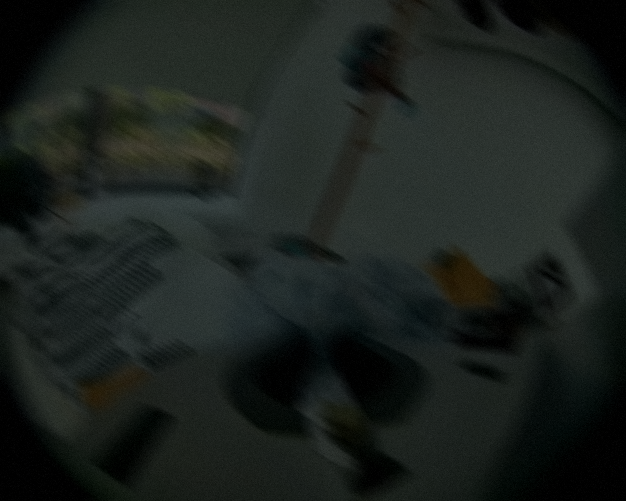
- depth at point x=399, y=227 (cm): 106.4
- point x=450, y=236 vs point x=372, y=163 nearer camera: point x=450, y=236
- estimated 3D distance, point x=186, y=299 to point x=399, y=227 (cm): 128.4
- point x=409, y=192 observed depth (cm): 98.0
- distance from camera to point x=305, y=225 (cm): 103.2
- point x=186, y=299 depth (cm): 30.7
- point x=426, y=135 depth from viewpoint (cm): 80.9
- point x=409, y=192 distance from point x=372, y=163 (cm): 38.2
